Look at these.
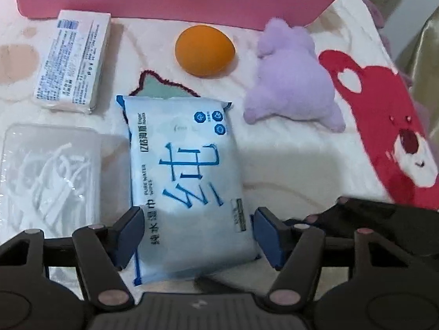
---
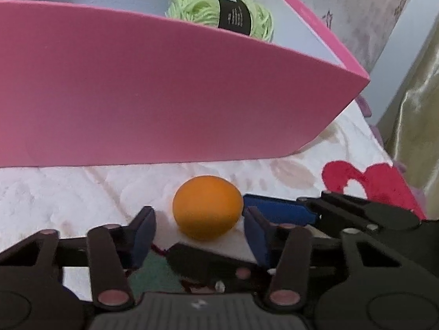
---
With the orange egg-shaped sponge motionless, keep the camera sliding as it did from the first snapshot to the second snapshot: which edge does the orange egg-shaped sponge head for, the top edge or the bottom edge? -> the bottom edge
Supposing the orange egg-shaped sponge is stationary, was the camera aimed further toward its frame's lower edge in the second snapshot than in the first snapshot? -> no
